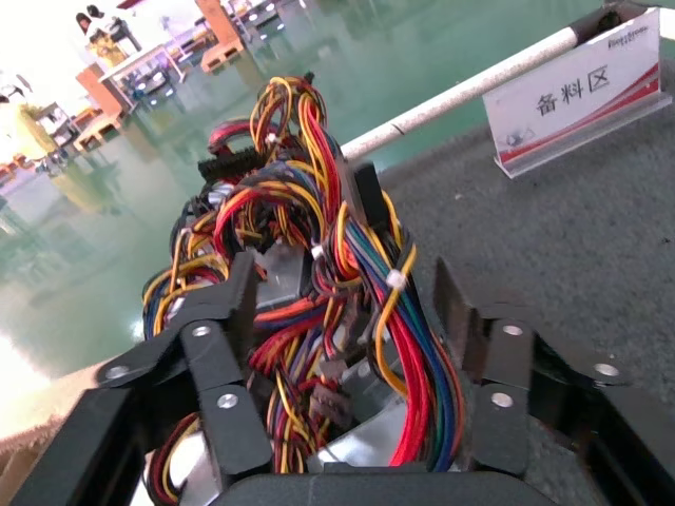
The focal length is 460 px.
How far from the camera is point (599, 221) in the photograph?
453 millimetres

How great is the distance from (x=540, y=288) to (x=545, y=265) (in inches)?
1.19

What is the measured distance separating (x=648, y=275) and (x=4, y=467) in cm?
73.5

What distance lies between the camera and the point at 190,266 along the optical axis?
37.3 cm

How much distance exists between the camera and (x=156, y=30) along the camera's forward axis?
6508 mm

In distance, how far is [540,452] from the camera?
0.312m

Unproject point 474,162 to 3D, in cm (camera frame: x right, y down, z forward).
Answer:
(17.7, -11.8, 61.0)

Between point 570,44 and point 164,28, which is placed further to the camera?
point 164,28

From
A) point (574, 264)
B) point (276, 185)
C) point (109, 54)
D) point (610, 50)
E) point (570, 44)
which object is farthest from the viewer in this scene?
point (109, 54)

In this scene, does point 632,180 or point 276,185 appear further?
point 632,180

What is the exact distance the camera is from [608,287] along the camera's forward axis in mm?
396

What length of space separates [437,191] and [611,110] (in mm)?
215

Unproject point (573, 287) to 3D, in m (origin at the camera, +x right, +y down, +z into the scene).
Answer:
(0.205, 0.030, 0.410)

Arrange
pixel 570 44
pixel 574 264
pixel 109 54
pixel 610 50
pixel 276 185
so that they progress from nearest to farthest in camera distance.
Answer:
pixel 276 185
pixel 574 264
pixel 610 50
pixel 570 44
pixel 109 54

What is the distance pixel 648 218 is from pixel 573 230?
0.201 feet

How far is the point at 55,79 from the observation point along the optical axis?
21.046ft

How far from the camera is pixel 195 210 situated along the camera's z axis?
0.502 m

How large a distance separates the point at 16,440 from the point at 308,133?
52.4 cm

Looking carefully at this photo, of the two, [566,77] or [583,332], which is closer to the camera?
[583,332]

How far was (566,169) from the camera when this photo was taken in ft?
1.729

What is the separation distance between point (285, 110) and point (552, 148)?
352 mm

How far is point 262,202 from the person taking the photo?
0.396m

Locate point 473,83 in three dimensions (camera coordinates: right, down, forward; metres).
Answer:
(0.179, -0.225, 0.621)
